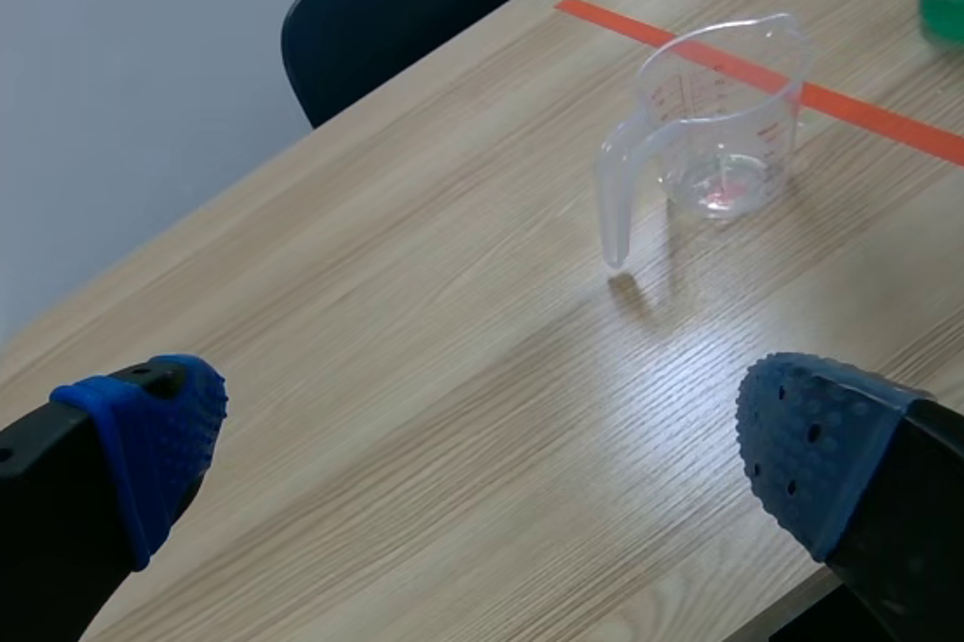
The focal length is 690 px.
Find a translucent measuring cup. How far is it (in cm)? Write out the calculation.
Position in the image: (719, 164)
Edges: (663, 48), (733, 215)
Size in pixels = sqrt((733 - 663)^2 + (215 - 48)^2) = 181 px
Actual size ≈ 11.0 cm
Depth = focal length * actual size / size in pixels = 690 * 11.0 / 181 = 41.9 cm
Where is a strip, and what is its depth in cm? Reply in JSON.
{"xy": [928, 138], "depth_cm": 39.9}
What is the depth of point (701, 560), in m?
0.306
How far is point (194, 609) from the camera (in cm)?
39.4
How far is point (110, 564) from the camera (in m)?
0.092
